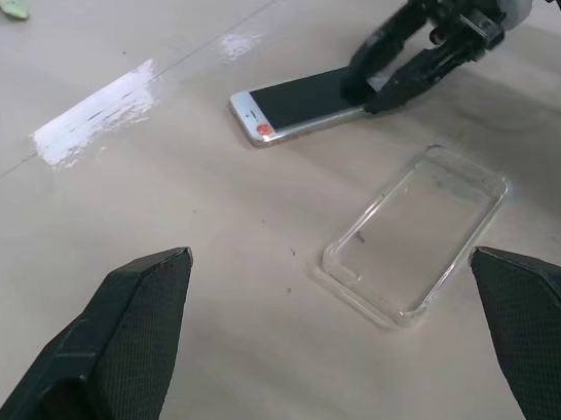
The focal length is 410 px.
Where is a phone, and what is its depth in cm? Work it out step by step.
Position in the image: (289, 110)
Endpoints: (240, 122), (373, 90)
Span in the image = √((373 - 240)² + (122 - 90)²) = 137 px
Physical span ≈ 9.5 cm
Depth = focal length × physical span / span in the image = 410 × 9.5 / 137 = 28.4 cm
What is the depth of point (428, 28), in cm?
32.2
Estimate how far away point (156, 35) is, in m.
0.320
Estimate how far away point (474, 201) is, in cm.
23.2
